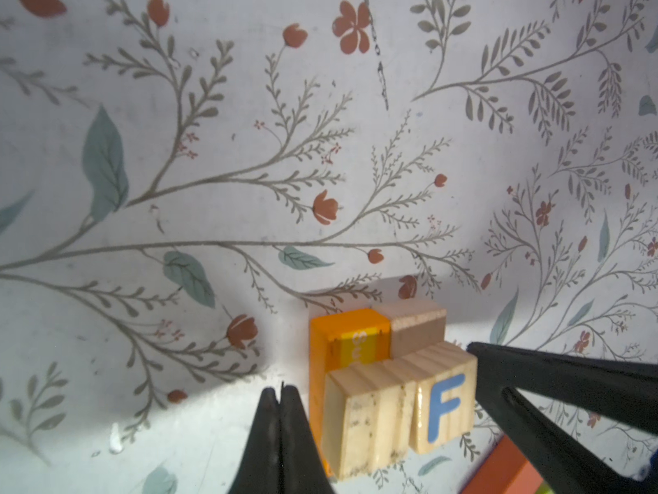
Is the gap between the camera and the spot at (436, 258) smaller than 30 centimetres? yes
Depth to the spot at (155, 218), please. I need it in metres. 0.079 metres
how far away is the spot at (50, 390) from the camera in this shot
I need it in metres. 0.072 metres
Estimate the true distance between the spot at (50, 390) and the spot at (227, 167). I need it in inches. 3.3 inches
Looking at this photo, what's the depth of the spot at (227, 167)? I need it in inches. 3.5 inches
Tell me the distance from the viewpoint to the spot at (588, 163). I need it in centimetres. 18.9 centimetres
